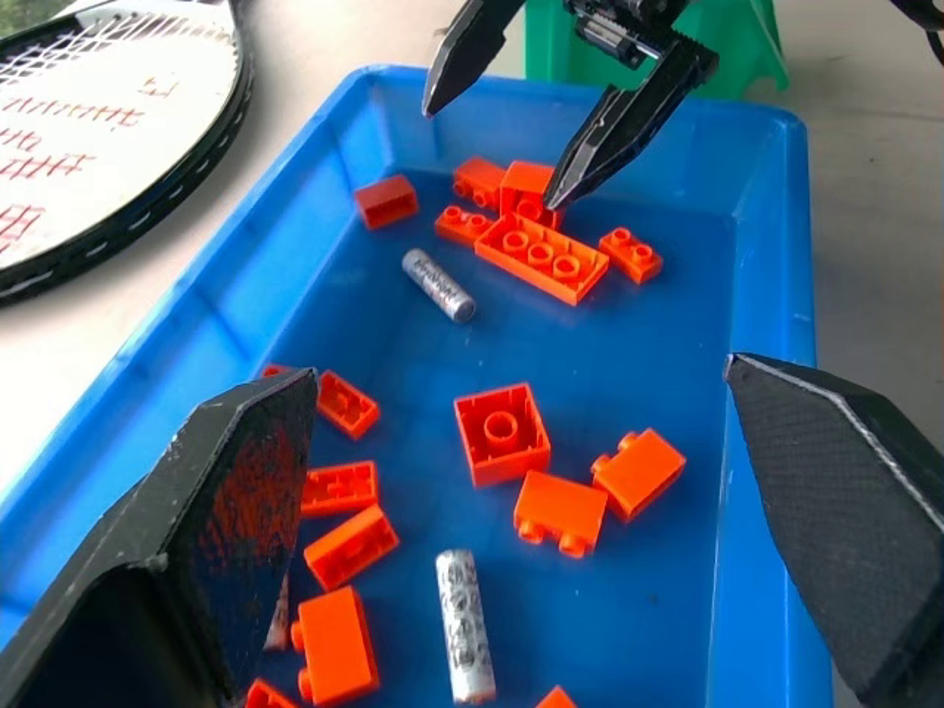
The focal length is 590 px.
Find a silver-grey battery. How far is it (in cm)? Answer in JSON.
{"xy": [460, 601], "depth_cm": 18.8}
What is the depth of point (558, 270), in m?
0.270
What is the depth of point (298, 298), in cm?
28.4
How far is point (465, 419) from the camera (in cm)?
22.3
